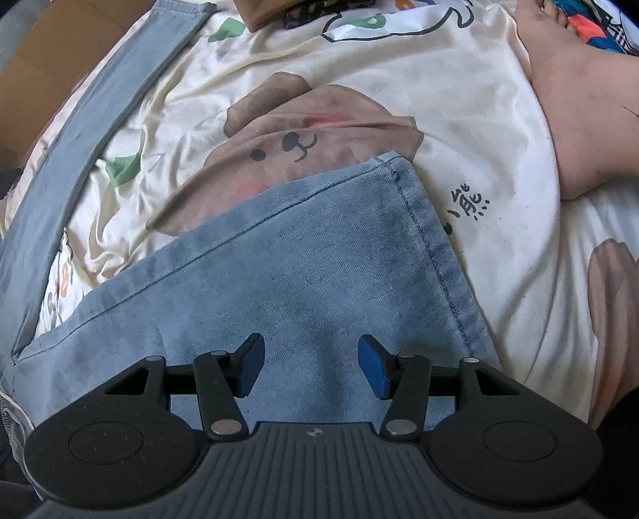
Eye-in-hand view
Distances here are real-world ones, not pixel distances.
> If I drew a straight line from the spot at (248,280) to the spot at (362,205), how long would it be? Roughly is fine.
I get 9 centimetres.
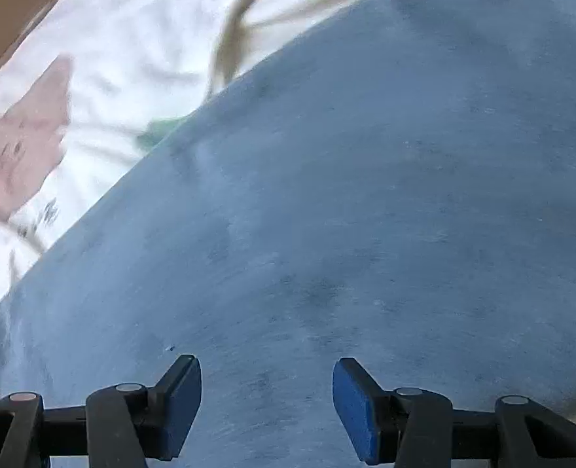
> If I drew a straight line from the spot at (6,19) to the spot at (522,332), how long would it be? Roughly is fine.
I get 75 centimetres.
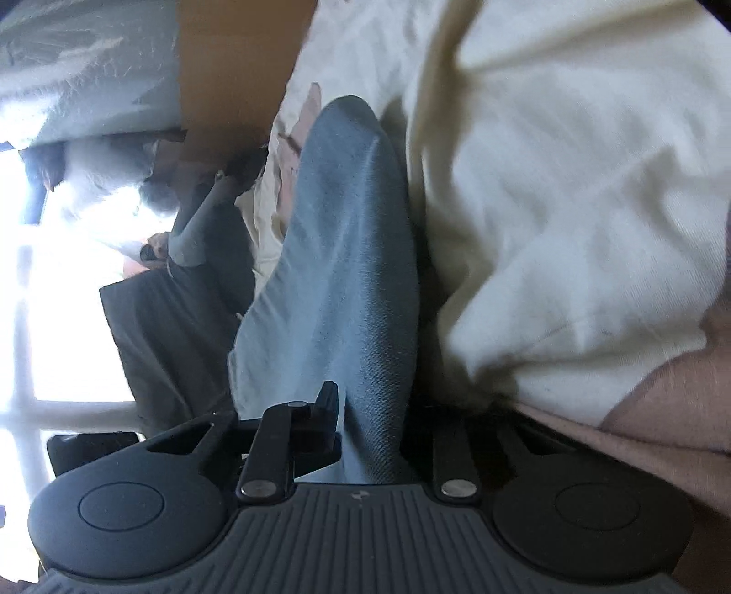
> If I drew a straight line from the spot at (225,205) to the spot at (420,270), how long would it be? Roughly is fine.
I get 70 centimetres.
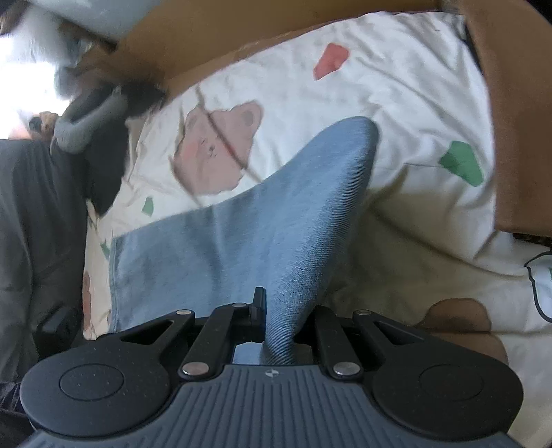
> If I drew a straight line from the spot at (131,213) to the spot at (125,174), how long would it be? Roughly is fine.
I get 13 centimetres.
